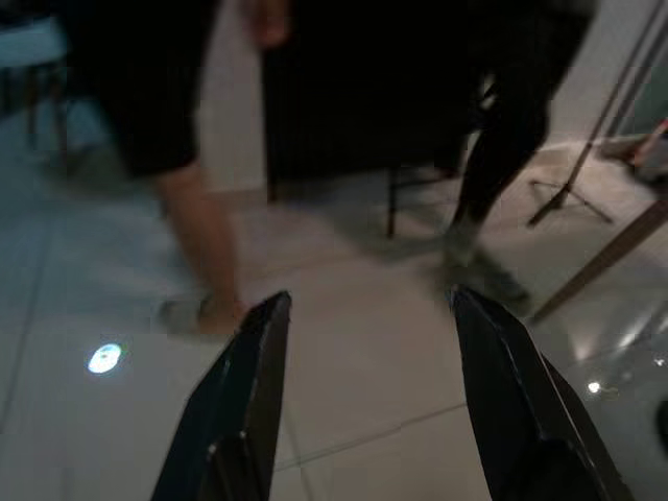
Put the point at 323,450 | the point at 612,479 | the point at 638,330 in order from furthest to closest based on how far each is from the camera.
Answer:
1. the point at 638,330
2. the point at 323,450
3. the point at 612,479

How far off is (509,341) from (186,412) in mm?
60

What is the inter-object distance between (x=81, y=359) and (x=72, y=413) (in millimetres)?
124

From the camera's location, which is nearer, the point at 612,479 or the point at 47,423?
the point at 612,479

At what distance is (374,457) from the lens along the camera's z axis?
32.30 inches

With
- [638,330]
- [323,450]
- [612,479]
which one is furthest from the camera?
[638,330]

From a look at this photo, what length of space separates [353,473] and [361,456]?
3.4 centimetres

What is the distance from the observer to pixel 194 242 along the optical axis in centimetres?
82.5

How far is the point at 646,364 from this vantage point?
100.8cm

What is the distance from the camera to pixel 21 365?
916mm

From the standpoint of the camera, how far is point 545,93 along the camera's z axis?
0.89m

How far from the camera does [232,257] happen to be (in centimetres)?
87.9

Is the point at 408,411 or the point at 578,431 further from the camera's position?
the point at 408,411

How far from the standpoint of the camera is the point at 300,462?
2.657 ft

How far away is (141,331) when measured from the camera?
996mm

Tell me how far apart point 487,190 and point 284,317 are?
1.00 m

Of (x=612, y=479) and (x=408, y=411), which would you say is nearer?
(x=612, y=479)

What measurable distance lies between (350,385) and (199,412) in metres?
0.89

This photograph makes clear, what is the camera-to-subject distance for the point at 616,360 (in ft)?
3.31

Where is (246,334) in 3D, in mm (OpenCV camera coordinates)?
(-19, 18, 91)

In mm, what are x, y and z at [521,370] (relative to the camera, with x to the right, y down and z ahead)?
(33, 21, 75)

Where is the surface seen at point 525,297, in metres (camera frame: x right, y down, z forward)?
(0.504, 0.124, 1.130)

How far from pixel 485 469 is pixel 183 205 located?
0.77m
